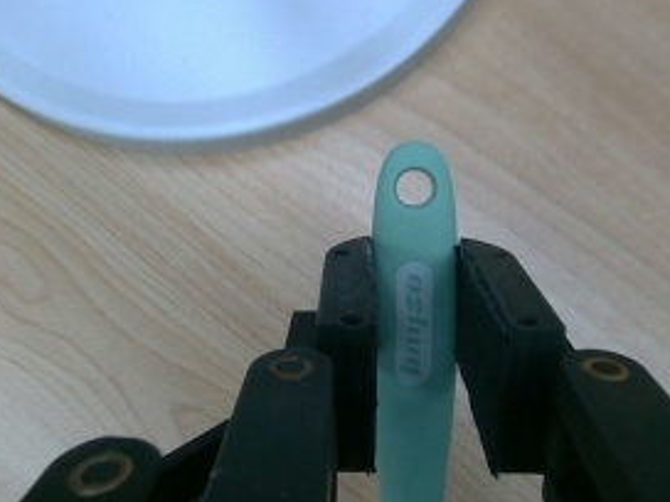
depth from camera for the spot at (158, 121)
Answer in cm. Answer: 16.3 cm
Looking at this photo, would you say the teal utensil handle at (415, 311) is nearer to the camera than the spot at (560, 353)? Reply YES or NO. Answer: NO
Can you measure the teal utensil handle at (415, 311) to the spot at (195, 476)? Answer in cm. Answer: 4.5 cm
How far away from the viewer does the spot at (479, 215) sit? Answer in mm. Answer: 162 mm
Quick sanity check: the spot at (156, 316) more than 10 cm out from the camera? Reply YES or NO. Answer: YES
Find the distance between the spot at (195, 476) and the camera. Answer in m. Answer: 0.067 m
